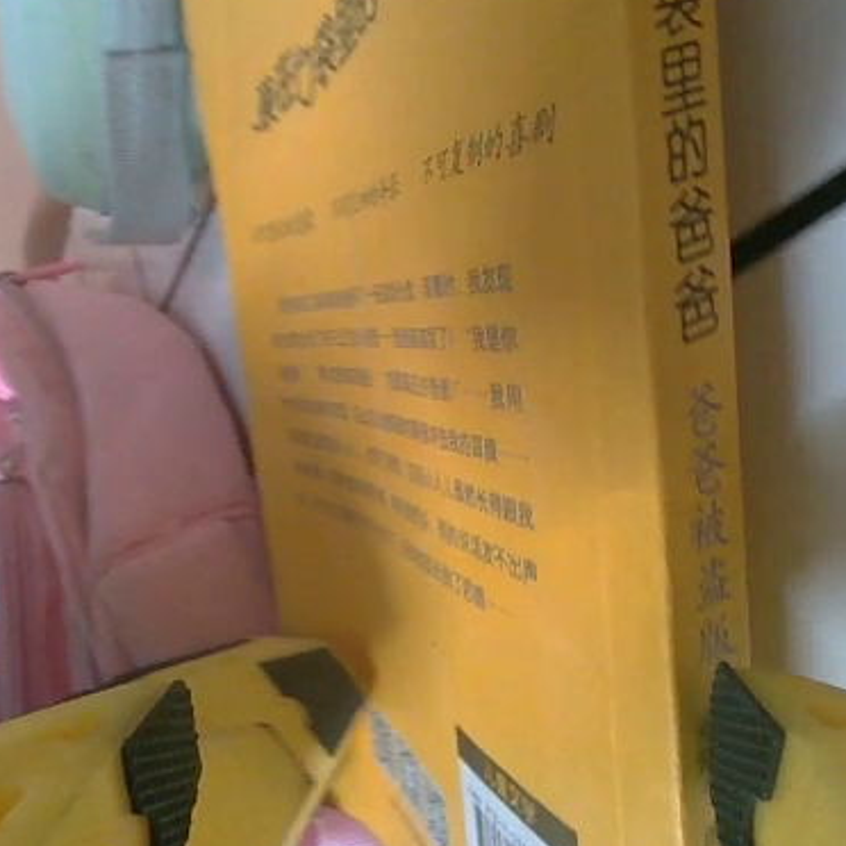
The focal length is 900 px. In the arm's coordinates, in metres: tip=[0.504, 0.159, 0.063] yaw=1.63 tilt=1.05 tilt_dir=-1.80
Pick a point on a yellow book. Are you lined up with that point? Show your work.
Yellow book: at (453, 294)
Going straight down, the gripper lands at: (607, 667)
Offset right in the image ≈ -0.037 m
Offset up in the image ≈ 0.040 m
Image right, in the arm's axes = (cos(yaw), sin(yaw)) = (cos(1.63), sin(1.63)) = (-0.059, 0.998)
Image up, in the arm's axes = (-sin(yaw), cos(yaw)) = (-0.998, -0.059)
Move = offset right × image right + offset up × image up = -0.037 × (-0.059, 0.998) + 0.040 × (-0.998, -0.059) = (-0.038, -0.039) m
Goal = tip + move = (0.504, 0.159) + (-0.038, -0.039) = (0.466, 0.120) m
Length of the move = √((-0.038)² + (-0.039)²) = 0.054 m
Lined up (within 0.02 m)? 0.054 ≥ 0.02, so no
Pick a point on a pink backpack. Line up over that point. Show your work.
Pink backpack: at (133, 499)
Going straight down, the gripper lands at: (607, 667)
Offset right in the image ≈ -0.191 m
Offset up in the image ≈ -0.031 m, after correcting for the viewing angle (in raw pixels, the point is above the landing spot)
Image right, in the arm's axes = (cos(yaw), sin(yaw)) = (cos(1.63), sin(1.63)) = (-0.059, 0.998)
Image up, in the arm's axes = (-sin(yaw), cos(yaw)) = (-0.998, -0.059)
Move = offset right × image right + offset up × image up = -0.191 × (-0.059, 0.998) + (-0.031) × (-0.998, -0.059) = (0.042, -0.189) m
Goal = tip + move = (0.504, 0.159) + (0.042, -0.189) = (0.546, -0.030) m
Length of the move = √(0.042² + (-0.189)²) = 0.194 m
Lined up before the move (within 0.02 m)? 0.194 ≥ 0.02, so no
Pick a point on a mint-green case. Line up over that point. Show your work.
Mint-green case: at (87, 21)
Going straight down, the gripper lands at: (607, 667)
Offset right in the image ≈ -0.181 m
Offset up in the image ≈ 0.100 m
Image right, in the arm's axes = (cos(yaw), sin(yaw)) = (cos(1.63), sin(1.63)) = (-0.059, 0.998)
Image up, in the arm's axes = (-sin(yaw), cos(yaw)) = (-0.998, -0.059)
Move = offset right × image right + offset up × image up = -0.181 × (-0.059, 0.998) + 0.100 × (-0.998, -0.059) = (-0.089, -0.187) m
Goal = tip + move = (0.504, 0.159) + (-0.089, -0.187) = (0.415, -0.028) m
Length of the move = √((-0.089)² + (-0.187)²) = 0.207 m
Lined up before the move (within 0.02 m)? 0.207 ≥ 0.02, so no
